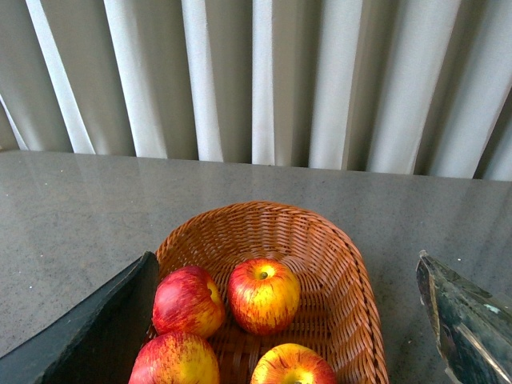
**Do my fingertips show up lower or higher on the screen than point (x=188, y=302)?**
Higher

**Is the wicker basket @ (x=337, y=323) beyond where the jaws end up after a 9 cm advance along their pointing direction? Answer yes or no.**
Yes

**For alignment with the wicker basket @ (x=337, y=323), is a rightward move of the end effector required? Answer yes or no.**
Yes

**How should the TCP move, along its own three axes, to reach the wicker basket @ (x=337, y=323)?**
7.4 cm to the right, 20.2 cm down and 13.7 cm forward

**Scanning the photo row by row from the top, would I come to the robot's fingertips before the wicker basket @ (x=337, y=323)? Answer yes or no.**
Yes

